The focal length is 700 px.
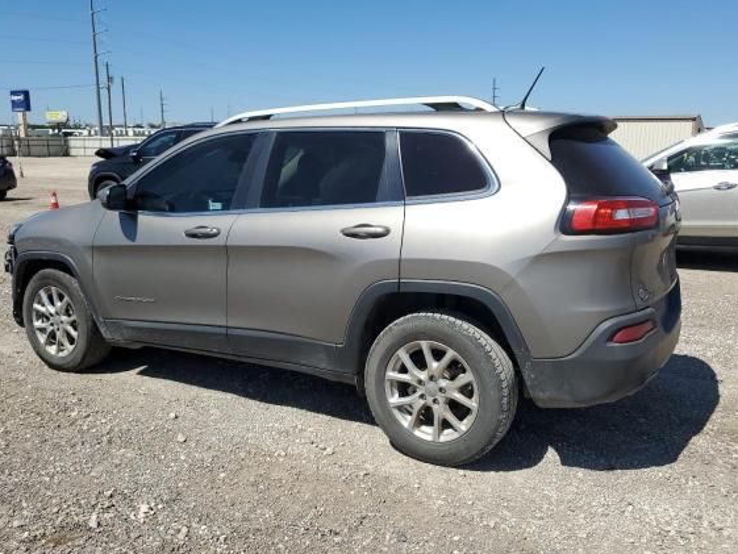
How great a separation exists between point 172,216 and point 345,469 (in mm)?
1927

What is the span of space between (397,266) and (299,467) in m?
1.16

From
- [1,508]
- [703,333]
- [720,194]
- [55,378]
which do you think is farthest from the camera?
[720,194]

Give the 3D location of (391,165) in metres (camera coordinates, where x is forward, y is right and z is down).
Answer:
(3.68, 0.12, -0.59)

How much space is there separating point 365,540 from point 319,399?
5.39 feet

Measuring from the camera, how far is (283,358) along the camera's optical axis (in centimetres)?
402

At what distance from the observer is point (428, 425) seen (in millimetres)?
3644

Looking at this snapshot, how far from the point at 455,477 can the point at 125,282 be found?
2482 mm

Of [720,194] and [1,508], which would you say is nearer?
[1,508]

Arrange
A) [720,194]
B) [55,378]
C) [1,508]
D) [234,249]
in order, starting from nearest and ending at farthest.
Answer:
1. [1,508]
2. [234,249]
3. [55,378]
4. [720,194]

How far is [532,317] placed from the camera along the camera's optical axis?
3.24 metres

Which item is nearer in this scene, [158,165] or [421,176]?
[421,176]

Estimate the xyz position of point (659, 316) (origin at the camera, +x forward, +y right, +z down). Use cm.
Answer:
(348, 145, 20)

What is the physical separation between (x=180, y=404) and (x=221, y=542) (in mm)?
1658

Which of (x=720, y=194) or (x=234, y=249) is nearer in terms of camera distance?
(x=234, y=249)

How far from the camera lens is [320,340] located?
3.85m

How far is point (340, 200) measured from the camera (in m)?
3.81

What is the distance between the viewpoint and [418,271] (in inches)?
136

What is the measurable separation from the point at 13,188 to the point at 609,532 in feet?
64.7

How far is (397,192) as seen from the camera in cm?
361

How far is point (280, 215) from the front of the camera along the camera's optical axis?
13.0 ft

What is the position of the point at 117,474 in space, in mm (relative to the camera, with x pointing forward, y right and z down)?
(3532, -1269, 997)

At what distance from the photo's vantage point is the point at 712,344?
5.57 metres
